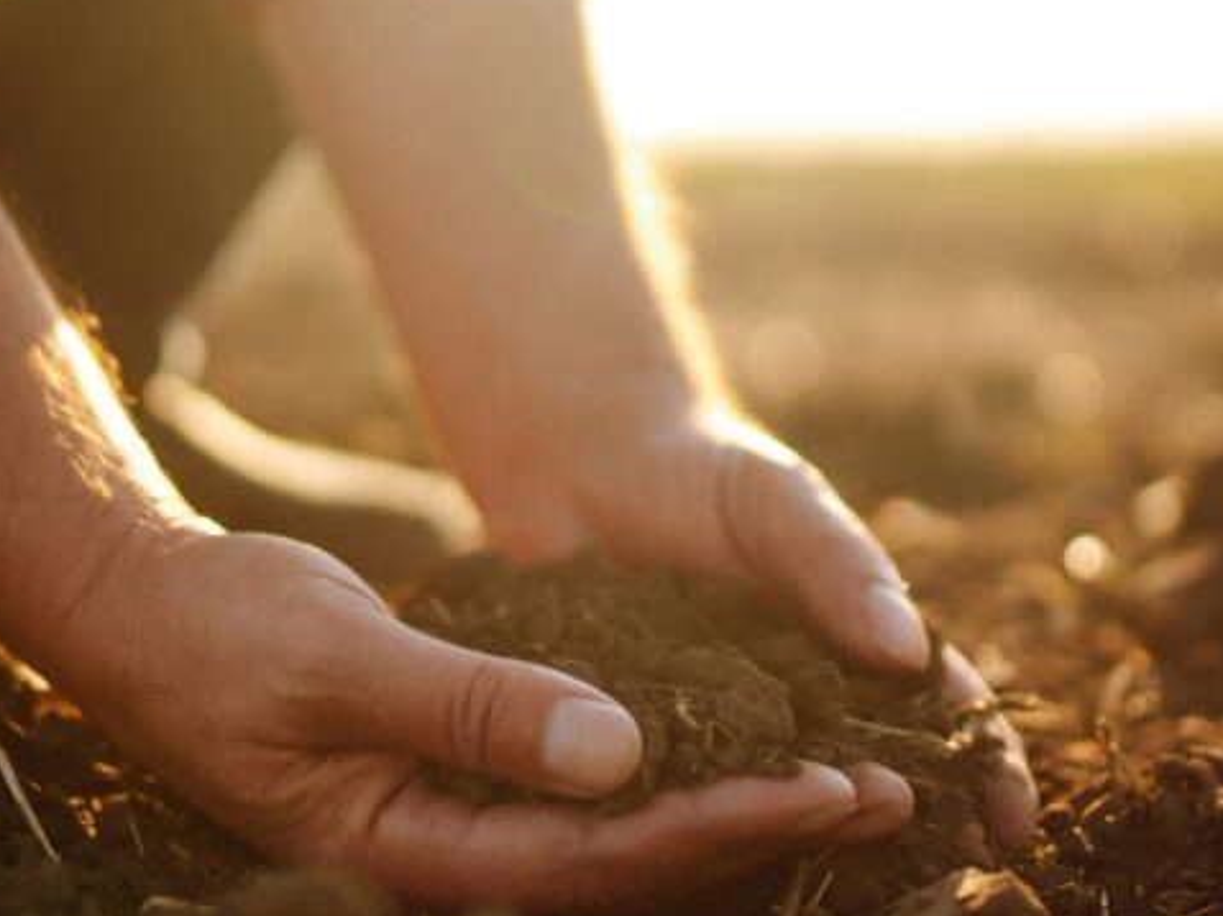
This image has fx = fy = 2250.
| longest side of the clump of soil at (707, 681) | 12.0cm |
